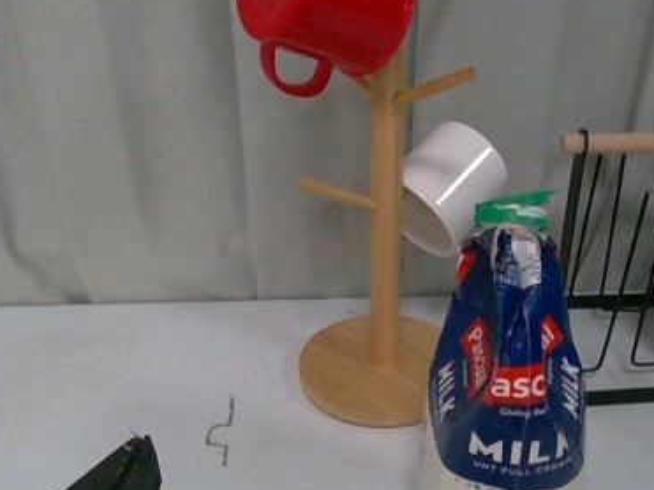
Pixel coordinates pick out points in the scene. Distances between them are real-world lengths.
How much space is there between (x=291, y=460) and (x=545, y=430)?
22.7 cm

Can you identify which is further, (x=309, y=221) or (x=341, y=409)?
(x=309, y=221)

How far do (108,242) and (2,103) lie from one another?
0.413 feet

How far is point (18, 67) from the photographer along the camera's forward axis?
504mm

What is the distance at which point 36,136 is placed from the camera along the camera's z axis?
53.1cm

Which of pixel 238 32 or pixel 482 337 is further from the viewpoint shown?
pixel 238 32

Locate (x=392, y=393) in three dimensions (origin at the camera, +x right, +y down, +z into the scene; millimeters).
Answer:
(46, 104, 483)

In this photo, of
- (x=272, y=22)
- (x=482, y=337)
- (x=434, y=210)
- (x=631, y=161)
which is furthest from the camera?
(x=631, y=161)

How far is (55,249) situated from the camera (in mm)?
587

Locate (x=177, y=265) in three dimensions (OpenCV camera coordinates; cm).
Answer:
(-12.3, 1.8, 59.1)

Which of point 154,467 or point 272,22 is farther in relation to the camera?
point 272,22

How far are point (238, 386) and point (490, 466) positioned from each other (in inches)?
10.94

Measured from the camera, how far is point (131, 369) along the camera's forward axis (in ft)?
1.772

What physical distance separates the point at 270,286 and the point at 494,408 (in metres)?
0.367

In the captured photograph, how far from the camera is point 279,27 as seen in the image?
35.4cm

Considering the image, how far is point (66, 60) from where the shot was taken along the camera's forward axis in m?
0.489

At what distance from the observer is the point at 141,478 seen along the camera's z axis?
0.093 meters

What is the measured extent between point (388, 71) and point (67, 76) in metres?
0.228

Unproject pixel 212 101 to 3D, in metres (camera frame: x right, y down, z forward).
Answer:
(-0.080, -0.101, 0.513)

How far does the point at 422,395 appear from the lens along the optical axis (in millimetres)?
480

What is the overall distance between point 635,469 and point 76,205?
1.451ft

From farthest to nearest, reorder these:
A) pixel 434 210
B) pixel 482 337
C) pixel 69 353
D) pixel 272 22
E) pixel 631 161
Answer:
1. pixel 69 353
2. pixel 631 161
3. pixel 434 210
4. pixel 272 22
5. pixel 482 337

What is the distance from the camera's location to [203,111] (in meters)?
0.517
